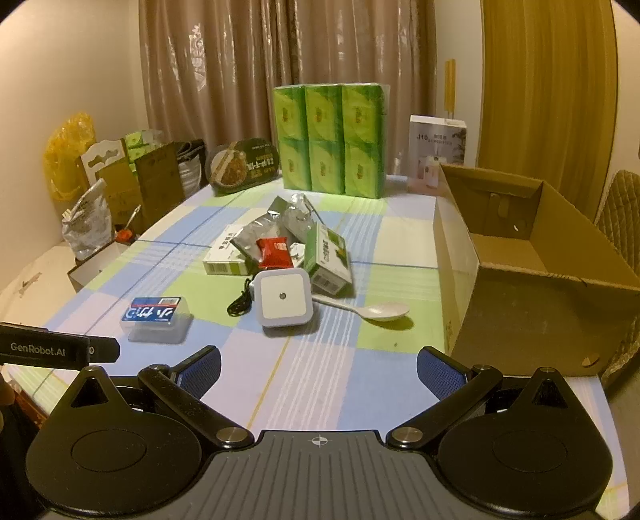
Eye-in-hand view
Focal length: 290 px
By my estimate, the dark noodle bowl @ (244, 166) is 720 mm from the camera.
Of the white appliance carton @ (436, 150) and the white spoon @ (374, 310), the shallower in depth is the white spoon.
The actual distance between the open cardboard box @ (520, 280) and the green box @ (329, 260) is close to 233 mm.
Taking depth into account, the white medicine box @ (224, 258) and the dark noodle bowl @ (244, 166) are 388 mm apart.
The distance between the lens and the spot at (455, 209) is 298 mm.
The z-distance from the camera to the white medicine box @ (224, 258) is 434 mm.
